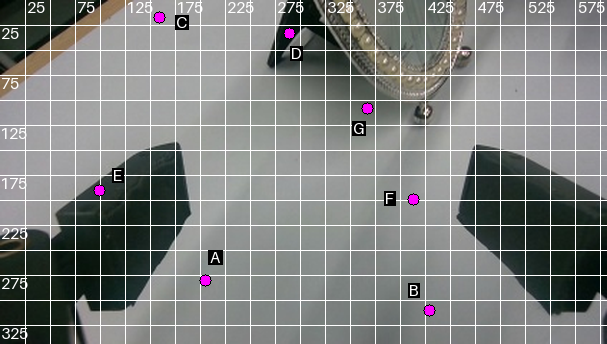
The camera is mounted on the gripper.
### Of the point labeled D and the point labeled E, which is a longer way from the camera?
The point labeled D sits farther back.

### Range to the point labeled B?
Roughly 132 mm from the viewpoint.

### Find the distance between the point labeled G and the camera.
The point labeled G sits about 203 mm away.

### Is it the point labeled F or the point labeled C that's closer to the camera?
The point labeled F.

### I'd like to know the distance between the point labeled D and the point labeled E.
Looks like 203 mm.

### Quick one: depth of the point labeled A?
Looks like 157 mm.

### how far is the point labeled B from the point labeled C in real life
About 369 mm, straight-line.

